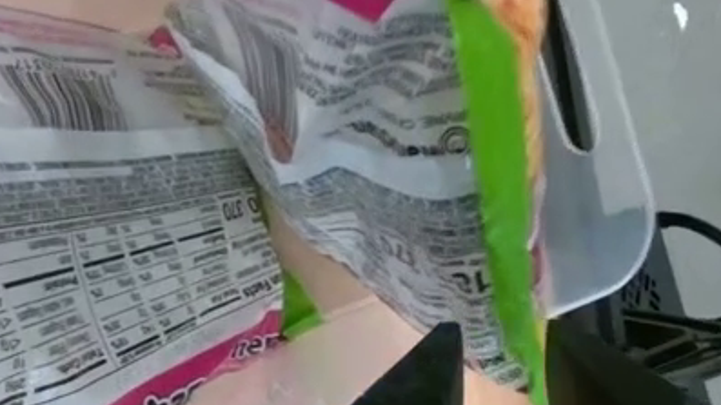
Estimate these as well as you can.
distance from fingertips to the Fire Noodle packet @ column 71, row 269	9 centimeters
